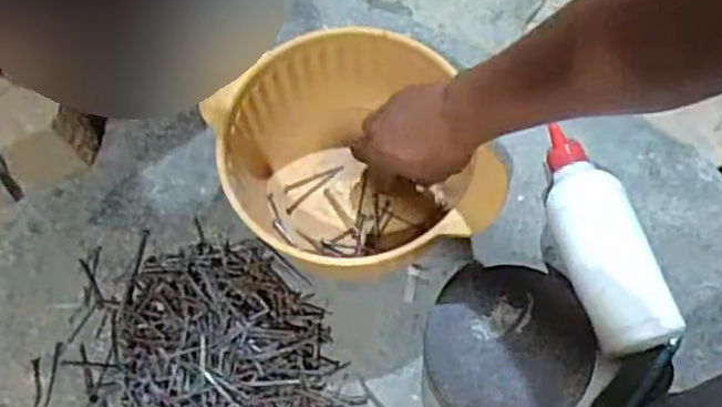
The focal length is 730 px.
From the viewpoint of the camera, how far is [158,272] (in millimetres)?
659

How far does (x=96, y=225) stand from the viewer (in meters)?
0.69

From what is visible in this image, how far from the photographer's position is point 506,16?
1.09 metres

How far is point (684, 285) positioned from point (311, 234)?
0.34 meters

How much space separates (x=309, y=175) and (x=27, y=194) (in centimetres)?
26.9

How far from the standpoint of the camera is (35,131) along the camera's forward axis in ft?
2.10

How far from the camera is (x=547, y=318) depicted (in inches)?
22.89

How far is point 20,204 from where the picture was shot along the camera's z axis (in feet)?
2.32

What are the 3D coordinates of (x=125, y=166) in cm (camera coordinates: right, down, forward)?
(-22.7, -3.5, 71.9)

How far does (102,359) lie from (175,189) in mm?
167

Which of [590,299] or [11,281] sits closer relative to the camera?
[590,299]

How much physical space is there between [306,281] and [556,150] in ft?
0.82

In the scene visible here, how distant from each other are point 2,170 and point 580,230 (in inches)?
19.85

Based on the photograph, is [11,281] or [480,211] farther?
[11,281]

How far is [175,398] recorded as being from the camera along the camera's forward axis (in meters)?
0.60

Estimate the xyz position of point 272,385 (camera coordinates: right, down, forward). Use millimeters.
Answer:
(-71, 148, 600)

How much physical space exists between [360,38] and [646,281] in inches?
12.41

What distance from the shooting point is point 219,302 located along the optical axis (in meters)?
0.63

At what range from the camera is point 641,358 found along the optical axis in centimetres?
60.5

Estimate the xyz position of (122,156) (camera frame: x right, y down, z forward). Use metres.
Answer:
(-0.231, -0.045, 0.723)

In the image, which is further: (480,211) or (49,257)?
(49,257)
